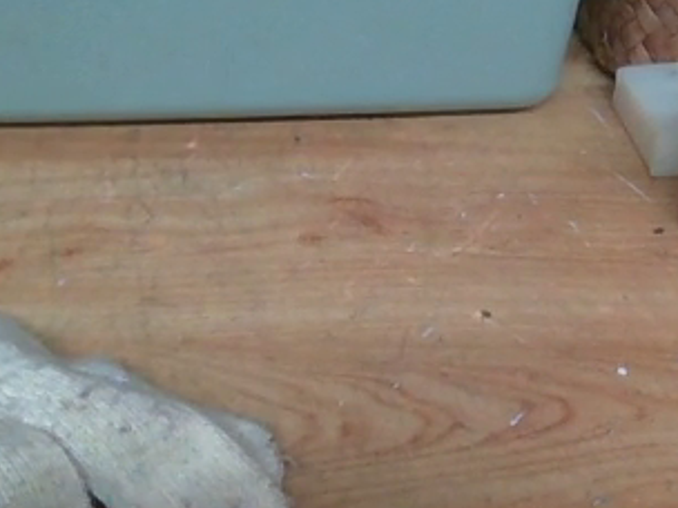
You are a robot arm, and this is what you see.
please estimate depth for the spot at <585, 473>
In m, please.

Approx. 0.209 m.

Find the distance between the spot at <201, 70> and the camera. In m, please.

Approx. 0.305 m.

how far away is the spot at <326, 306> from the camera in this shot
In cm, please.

Approx. 25.6 cm.

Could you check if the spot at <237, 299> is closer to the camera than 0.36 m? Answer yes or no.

Yes.

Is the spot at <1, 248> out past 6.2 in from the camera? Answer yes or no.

Yes.

